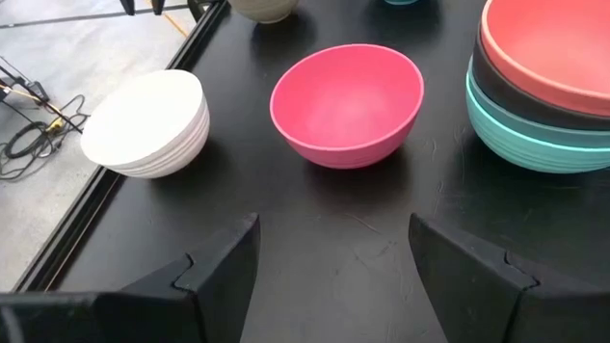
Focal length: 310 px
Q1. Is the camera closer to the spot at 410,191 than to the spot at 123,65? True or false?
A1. true

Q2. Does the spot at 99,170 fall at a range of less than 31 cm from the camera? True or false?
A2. false

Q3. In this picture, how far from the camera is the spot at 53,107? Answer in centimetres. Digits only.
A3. 215.9

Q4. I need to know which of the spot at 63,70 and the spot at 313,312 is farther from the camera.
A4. spot at 63,70

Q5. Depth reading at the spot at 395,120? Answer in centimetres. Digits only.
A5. 32.5

